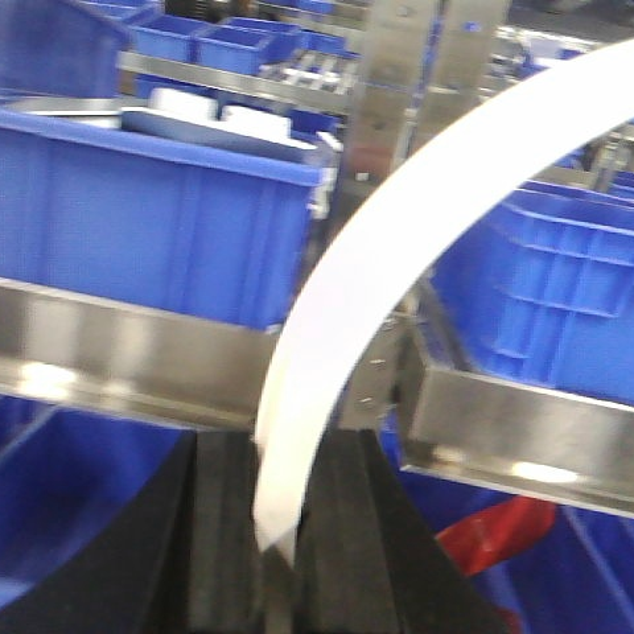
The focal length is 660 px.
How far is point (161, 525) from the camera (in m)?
0.086
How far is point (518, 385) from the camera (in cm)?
57.7
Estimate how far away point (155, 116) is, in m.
0.682
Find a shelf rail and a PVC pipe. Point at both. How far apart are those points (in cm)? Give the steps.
Shelf rail: at (57, 344), depth ≈ 59.5 cm
PVC pipe: at (340, 292), depth ≈ 9.8 cm
Difference across the image ≈ 20.8 cm
Depth difference = 59.5 - 9.8 = 49.7 cm
Distance = √(difference across the image² + depth difference²) = √(20.8² + 49.7²) = 53.9 cm
